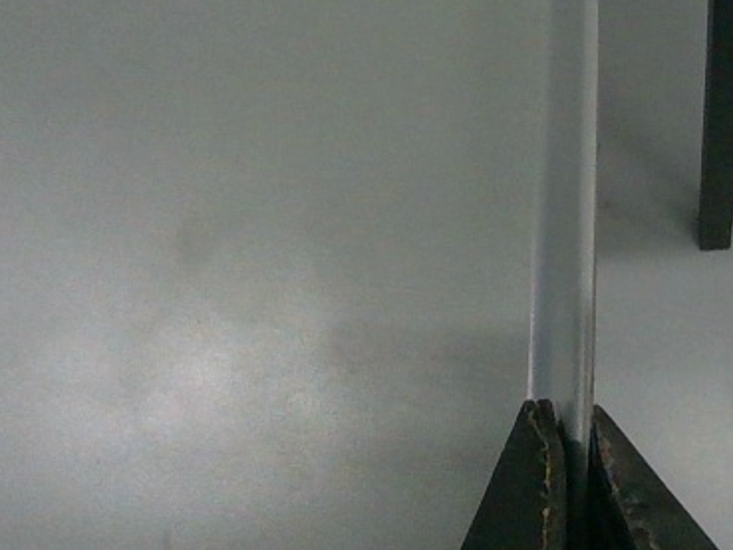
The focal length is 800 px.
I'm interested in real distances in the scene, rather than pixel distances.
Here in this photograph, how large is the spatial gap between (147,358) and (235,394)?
0.016 meters

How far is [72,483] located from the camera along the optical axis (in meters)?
0.128

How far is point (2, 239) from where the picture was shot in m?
0.145

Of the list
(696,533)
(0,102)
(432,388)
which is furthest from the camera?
(0,102)

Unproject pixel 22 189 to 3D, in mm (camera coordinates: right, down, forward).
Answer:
(-59, -15, 147)

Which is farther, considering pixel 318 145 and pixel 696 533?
pixel 318 145

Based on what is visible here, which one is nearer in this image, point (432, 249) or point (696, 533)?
point (696, 533)

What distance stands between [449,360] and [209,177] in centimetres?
5.1

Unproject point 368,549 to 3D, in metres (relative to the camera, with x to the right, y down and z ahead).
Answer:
(0.001, 0.037, 0.109)

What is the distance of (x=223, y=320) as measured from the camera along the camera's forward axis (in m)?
0.126

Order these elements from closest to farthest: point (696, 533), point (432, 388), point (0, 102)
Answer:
point (696, 533), point (432, 388), point (0, 102)

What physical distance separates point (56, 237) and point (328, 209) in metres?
0.048

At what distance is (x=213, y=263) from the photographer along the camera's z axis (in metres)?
0.130

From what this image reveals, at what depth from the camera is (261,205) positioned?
5.10 inches

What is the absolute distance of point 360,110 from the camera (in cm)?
12.8

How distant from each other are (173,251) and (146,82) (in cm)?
3.3

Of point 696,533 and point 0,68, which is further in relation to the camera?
point 0,68

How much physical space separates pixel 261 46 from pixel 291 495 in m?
0.074

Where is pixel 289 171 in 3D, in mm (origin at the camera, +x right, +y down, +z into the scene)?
(-12, -17, 130)

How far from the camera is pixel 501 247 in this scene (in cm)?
11.5

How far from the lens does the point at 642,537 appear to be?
7.2 cm

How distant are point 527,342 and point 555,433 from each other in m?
0.025

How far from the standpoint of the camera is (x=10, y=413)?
13.5 centimetres
